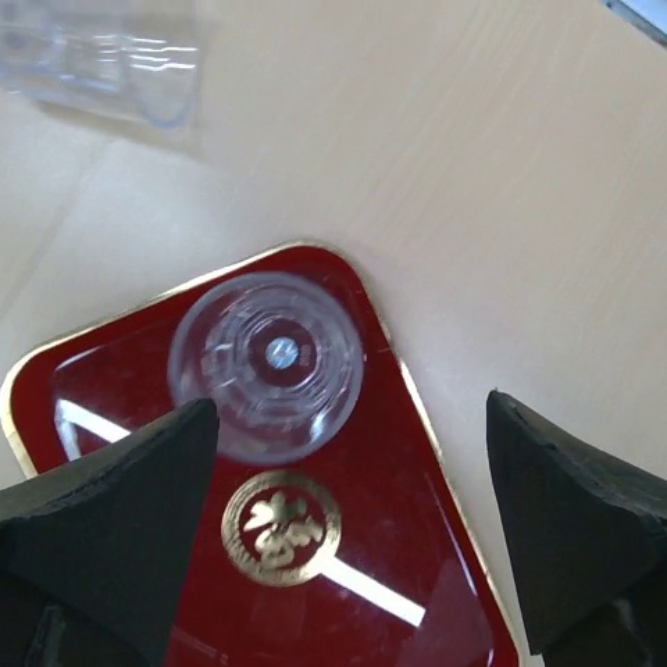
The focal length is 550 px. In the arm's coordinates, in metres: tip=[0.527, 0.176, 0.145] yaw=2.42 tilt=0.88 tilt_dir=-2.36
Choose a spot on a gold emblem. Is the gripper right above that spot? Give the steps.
Gold emblem: at (281, 521)
Spot straight below the gripper: (341, 381)
Offset right in the picture ≈ -0.029 m
Offset up in the picture ≈ -0.065 m
Picture right, in the arm's axes = (cos(yaw), sin(yaw)) = (cos(2.42), sin(2.42)) = (-0.751, 0.661)
Picture up, in the arm's axes = (-sin(yaw), cos(yaw)) = (-0.661, -0.751)
Move = offset right × picture right + offset up × picture up = -0.029 × (-0.751, 0.661) + (-0.065) × (-0.661, -0.751) = (0.065, 0.030) m
Target = tip + move = (0.527, 0.176) + (0.065, 0.030) = (0.592, 0.206) m
Length of the move = √(0.065² + 0.030²) = 0.072 m
Lined up (within 0.02 m)? 0.072 ≥ 0.02, so no
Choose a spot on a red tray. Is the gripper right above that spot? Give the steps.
Red tray: at (374, 580)
Spot straight below the gripper: (341, 381)
Offset right in the picture ≈ 0.015 m
Offset up in the picture ≈ -0.096 m
Picture right, in the arm's axes = (cos(yaw), sin(yaw)) = (cos(2.42), sin(2.42)) = (-0.751, 0.661)
Picture up, in the arm's axes = (-sin(yaw), cos(yaw)) = (-0.661, -0.751)
Move = offset right × picture right + offset up × picture up = 0.015 × (-0.751, 0.661) + (-0.096) × (-0.661, -0.751) = (0.052, 0.082) m
Target = tip + move = (0.527, 0.176) + (0.052, 0.082) = (0.579, 0.258) m
Length of the move = √(0.052² + 0.082²) = 0.097 m
Lined up (within 0.02 m)? 0.097 ≥ 0.02, so no
